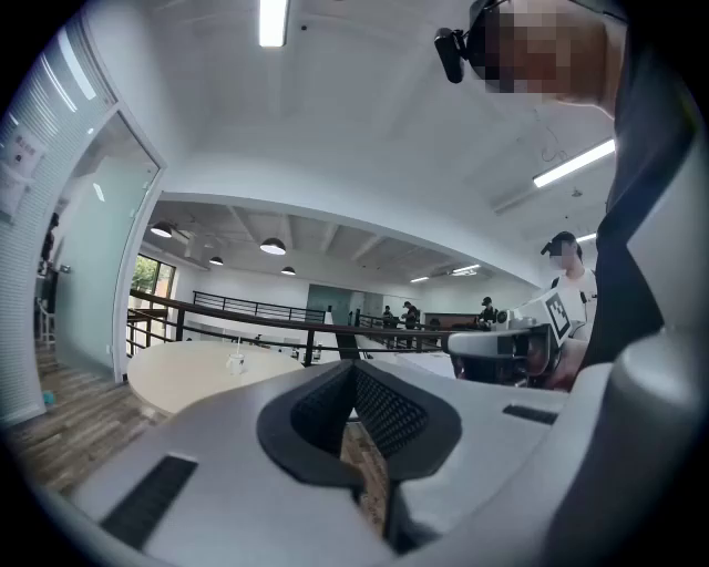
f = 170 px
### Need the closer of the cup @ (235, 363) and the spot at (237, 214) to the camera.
the cup @ (235, 363)

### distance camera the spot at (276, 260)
6.9m

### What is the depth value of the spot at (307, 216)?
1.8m

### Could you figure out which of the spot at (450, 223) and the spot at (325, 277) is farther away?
the spot at (325, 277)

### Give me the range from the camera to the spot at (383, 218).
1.9m

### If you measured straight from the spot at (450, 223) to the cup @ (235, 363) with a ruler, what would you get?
2.9m

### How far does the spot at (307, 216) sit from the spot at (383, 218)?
0.9m

